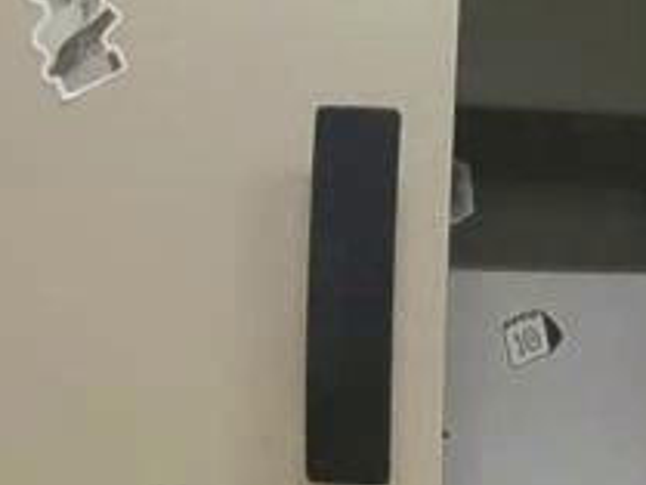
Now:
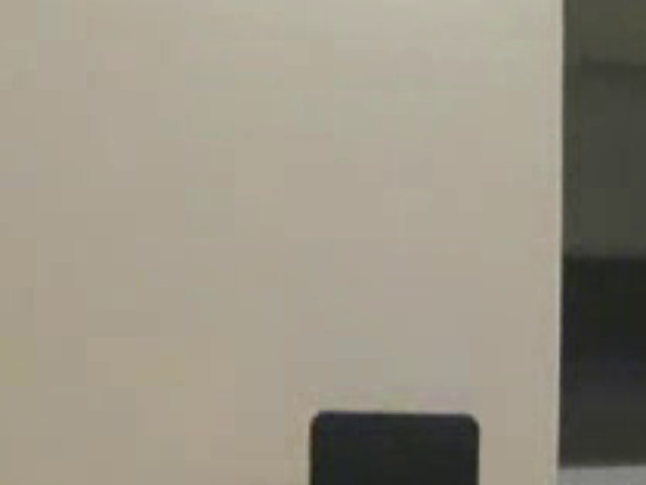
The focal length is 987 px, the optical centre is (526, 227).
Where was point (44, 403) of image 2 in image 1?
[168, 131]
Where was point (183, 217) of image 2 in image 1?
[251, 31]
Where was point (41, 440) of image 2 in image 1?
[165, 152]
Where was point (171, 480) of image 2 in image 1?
[237, 173]
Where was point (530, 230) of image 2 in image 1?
[440, 39]
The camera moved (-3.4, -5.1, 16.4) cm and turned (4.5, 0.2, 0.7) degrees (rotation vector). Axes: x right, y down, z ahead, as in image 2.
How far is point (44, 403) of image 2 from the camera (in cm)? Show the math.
In image 1: (168, 131)
Lens distortion: too large to triangulate
Estimated depth ~ 18.0 cm
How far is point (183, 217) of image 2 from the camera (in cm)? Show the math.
In image 1: (251, 31)
Lens distortion: too large to triangulate
Estimated depth ~ 19.1 cm
